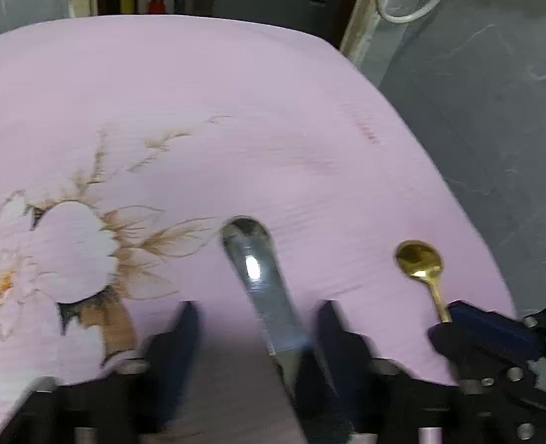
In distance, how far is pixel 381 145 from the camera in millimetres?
201

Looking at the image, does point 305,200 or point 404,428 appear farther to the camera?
point 305,200

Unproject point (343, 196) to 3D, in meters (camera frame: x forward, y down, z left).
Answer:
(0.167, -0.014, -0.040)

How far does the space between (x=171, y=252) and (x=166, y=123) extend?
0.09 m

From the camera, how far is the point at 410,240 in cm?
15.8

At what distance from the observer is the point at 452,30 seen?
21.32 inches

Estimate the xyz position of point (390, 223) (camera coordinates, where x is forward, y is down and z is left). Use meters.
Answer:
(0.162, 0.000, -0.066)

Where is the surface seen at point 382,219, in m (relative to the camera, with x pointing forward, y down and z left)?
(0.163, -0.002, -0.062)

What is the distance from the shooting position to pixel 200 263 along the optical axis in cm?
12.9

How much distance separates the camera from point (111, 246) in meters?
0.12

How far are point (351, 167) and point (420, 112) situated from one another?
2.321 feet

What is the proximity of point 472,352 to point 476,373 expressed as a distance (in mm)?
12

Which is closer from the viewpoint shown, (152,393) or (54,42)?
(152,393)

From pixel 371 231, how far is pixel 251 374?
96mm

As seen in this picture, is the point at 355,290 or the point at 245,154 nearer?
the point at 355,290

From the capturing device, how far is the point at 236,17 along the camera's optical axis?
890 mm

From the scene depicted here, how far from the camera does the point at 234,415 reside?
9.9cm

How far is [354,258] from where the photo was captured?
0.477 ft

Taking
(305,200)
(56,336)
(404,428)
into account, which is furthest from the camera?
(305,200)

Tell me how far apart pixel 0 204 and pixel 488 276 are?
29.4cm

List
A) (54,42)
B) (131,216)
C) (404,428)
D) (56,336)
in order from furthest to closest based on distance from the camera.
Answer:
(54,42) → (131,216) → (56,336) → (404,428)

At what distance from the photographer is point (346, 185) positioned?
0.564 ft

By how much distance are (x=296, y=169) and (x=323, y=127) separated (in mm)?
49
